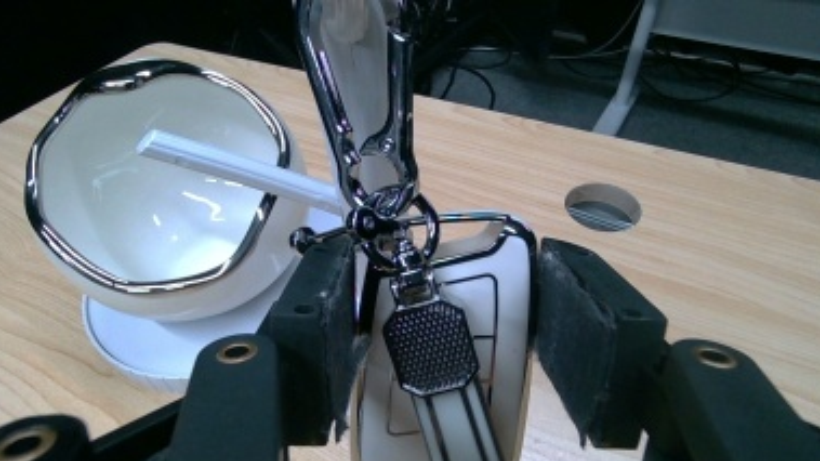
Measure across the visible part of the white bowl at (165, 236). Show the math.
Actual size ~ 12.3 cm
Edges: (132, 312), (198, 70)
Apparent size = sqrt((198 - 132)**2 + (312 - 70)**2) = 251 px
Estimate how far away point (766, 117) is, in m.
1.459
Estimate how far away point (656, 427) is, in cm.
7.2
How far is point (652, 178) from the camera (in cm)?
33.8
